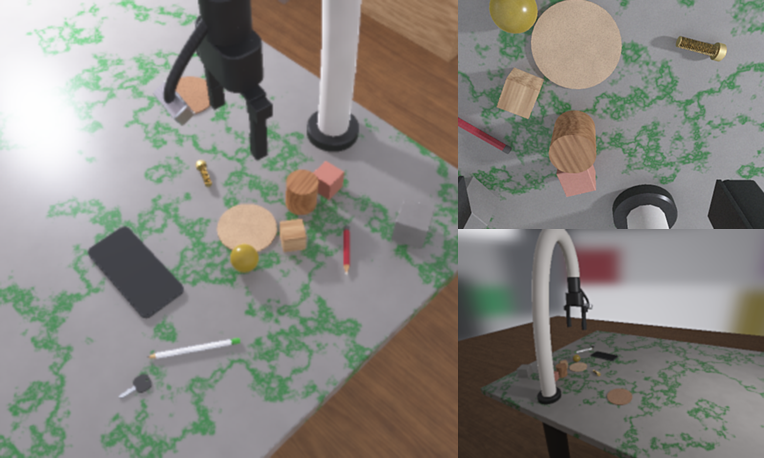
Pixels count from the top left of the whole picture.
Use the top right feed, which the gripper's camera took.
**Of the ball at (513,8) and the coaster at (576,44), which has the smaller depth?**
Closer: the ball

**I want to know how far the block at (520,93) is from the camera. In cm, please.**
It's about 28.1 cm away.

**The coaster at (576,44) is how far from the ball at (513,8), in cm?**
Straight line: 7.5 cm.

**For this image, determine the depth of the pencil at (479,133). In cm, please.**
Approximately 32.9 cm.

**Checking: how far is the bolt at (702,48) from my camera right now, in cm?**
It's roughly 29.3 cm from the lens.

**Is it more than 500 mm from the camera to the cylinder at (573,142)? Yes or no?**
no

